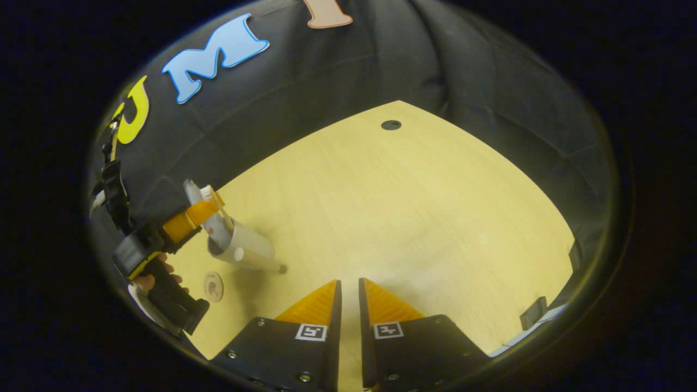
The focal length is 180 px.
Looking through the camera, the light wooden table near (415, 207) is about 11 inches away.
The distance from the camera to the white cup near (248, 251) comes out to 8 inches.
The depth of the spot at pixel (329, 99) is 20 inches.
